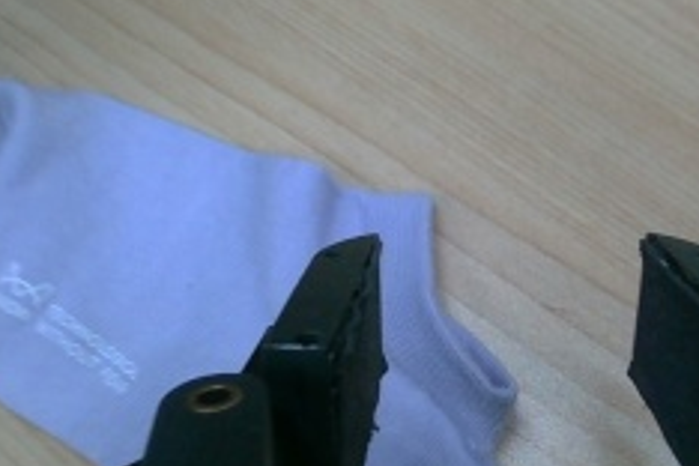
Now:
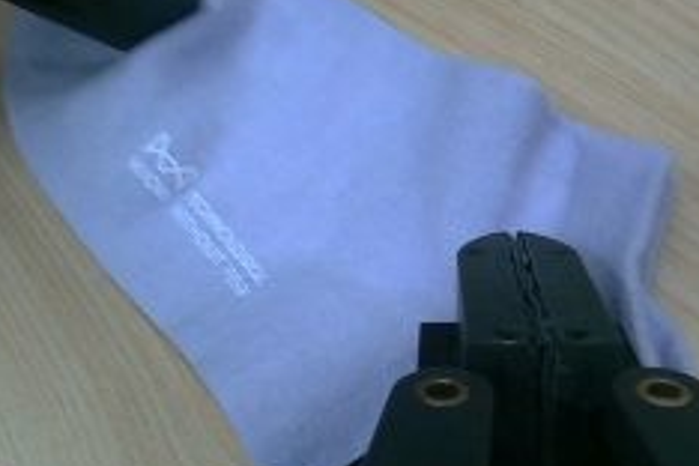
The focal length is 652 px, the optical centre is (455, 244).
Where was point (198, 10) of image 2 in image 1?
moved
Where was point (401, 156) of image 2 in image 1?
moved
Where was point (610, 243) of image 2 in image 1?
moved
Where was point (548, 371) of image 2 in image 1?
moved
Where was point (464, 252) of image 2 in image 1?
moved
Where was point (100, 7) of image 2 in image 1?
moved
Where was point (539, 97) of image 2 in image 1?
moved
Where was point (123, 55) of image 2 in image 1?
moved
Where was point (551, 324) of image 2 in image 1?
on the gripper
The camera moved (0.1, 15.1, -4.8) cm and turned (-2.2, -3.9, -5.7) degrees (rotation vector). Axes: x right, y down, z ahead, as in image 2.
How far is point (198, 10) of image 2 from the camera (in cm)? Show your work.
Same point in image 1: it moved, so can't triangulate
Depth ~ 15.6 cm
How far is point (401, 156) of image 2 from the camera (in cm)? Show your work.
Same point in image 1: it moved, so can't triangulate
Depth ~ 12.0 cm
